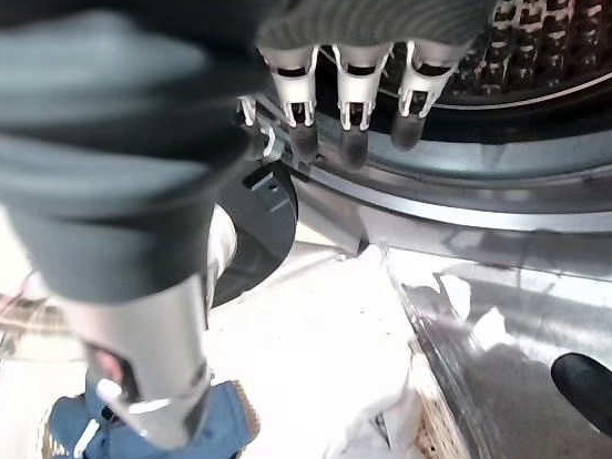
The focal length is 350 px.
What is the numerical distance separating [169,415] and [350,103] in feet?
0.479

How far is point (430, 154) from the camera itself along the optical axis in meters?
0.349

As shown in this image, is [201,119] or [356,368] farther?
[356,368]

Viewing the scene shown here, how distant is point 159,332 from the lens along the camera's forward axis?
67 millimetres

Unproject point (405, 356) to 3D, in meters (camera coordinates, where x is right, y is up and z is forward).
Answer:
(0.084, -0.108, 0.294)

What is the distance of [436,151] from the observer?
13.70 inches

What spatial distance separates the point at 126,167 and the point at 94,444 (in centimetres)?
45.4

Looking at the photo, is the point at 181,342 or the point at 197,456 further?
the point at 197,456

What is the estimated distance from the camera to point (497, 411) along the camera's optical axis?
1.687ft

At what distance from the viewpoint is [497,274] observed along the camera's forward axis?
0.588 m

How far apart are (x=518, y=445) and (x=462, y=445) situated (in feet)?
1.105

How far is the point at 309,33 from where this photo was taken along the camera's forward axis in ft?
0.265

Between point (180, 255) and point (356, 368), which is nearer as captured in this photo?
point (180, 255)

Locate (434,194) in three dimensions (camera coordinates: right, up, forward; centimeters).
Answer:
(13.5, 3.7, 37.0)

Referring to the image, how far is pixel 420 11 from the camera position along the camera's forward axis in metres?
0.076

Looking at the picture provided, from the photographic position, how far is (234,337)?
41.0 centimetres

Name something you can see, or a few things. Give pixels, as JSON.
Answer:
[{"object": "drum", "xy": [569, 24]}]

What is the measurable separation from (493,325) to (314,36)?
1.975 feet
